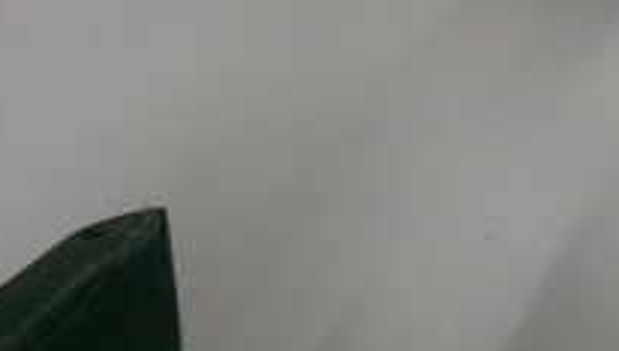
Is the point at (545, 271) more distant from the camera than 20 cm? No
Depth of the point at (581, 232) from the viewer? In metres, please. 0.149 m
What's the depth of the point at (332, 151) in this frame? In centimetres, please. 16.3 cm
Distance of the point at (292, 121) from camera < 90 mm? No
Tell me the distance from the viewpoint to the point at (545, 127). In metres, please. 0.165 m
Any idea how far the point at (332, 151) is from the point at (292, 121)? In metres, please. 0.013 m
